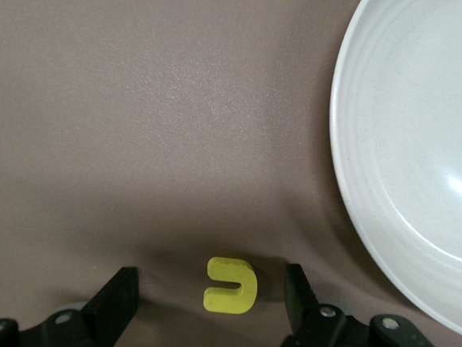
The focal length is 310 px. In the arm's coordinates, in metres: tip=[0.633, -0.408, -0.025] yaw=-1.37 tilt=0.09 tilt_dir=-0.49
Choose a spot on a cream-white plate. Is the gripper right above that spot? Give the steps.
Cream-white plate: at (407, 107)
Going straight down, the gripper lands at: (211, 275)
Offset right in the image: about 0.097 m
Offset up in the image: about 0.084 m
Image right, in the arm's axes = (cos(yaw), sin(yaw)) = (cos(-1.37), sin(-1.37)) = (0.199, -0.980)
Image up, in the arm's axes = (-sin(yaw), cos(yaw)) = (0.980, 0.199)
Move = offset right * image right + offset up * image up = 0.097 * (0.199, -0.980) + 0.084 * (0.980, 0.199) = (0.102, -0.078) m
New position = tip + move = (0.633, -0.408) + (0.102, -0.078) = (0.735, -0.486) m
Distance to move = sqrt(0.102^2 + (-0.078)^2) = 0.128 m
Lined up (within 0.02 m)? 0.128 >= 0.02, so no
